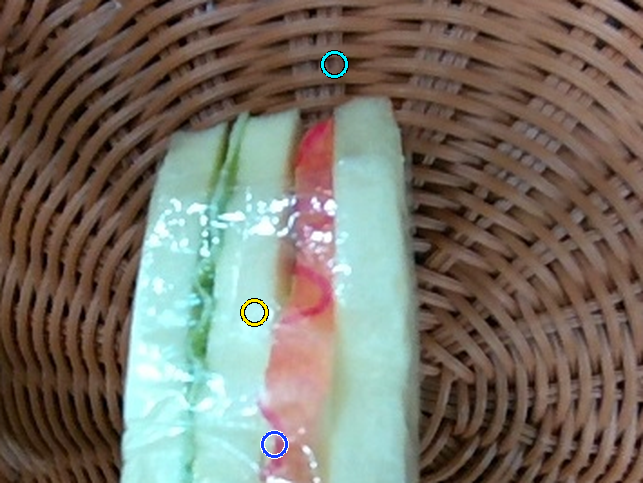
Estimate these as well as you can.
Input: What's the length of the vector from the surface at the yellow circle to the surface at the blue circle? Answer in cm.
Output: roughly 2.1 centimetres
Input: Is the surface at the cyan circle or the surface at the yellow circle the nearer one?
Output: The surface at the yellow circle is closer to the camera.
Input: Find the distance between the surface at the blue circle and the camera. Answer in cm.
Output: It's about 10.4 centimetres away.
